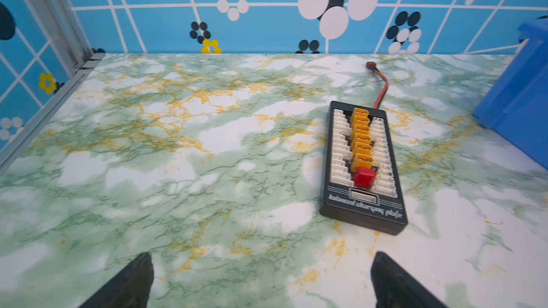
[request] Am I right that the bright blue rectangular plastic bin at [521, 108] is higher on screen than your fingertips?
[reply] yes
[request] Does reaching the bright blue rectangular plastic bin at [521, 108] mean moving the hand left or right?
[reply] right
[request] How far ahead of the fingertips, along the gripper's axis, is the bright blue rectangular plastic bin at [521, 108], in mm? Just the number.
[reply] 181
